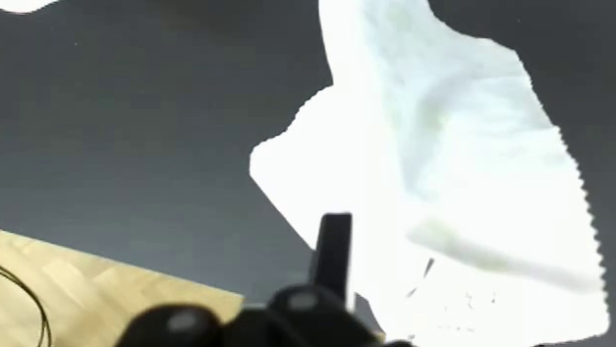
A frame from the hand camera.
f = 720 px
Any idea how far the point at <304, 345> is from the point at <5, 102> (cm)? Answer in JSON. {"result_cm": 51.0}
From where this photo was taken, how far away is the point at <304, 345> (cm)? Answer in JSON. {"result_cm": 10.9}
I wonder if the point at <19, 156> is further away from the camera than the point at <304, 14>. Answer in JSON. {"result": true}
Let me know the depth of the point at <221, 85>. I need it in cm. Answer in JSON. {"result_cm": 49.7}
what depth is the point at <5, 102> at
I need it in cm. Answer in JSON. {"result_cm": 56.1}
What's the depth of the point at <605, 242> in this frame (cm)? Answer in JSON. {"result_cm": 47.6}
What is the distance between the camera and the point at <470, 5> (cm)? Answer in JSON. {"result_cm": 41.6}
